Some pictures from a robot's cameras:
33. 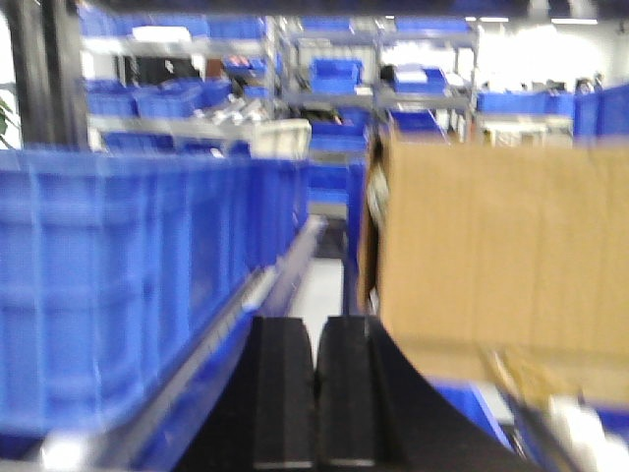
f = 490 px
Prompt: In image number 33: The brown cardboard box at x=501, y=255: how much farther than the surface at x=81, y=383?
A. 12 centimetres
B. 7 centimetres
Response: B. 7 centimetres

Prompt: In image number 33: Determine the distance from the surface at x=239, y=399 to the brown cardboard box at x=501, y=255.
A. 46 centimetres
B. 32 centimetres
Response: B. 32 centimetres

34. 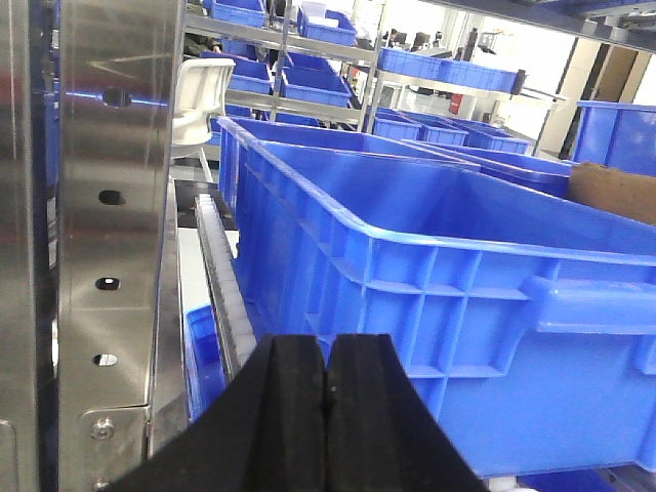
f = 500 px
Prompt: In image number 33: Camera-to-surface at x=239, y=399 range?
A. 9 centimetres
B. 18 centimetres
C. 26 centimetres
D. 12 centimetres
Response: A. 9 centimetres

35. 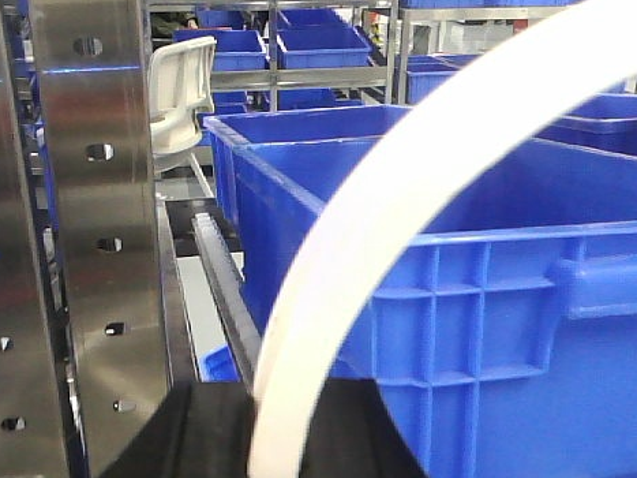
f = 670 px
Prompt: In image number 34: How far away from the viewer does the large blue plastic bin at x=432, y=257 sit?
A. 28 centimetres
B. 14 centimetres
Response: A. 28 centimetres

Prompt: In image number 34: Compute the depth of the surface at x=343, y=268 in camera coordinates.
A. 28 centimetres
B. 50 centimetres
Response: A. 28 centimetres

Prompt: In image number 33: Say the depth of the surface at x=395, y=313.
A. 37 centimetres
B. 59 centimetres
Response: A. 37 centimetres

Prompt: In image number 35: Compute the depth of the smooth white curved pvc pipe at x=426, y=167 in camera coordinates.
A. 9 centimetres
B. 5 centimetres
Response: A. 9 centimetres

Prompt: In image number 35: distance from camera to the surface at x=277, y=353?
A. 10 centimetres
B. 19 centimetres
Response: A. 10 centimetres

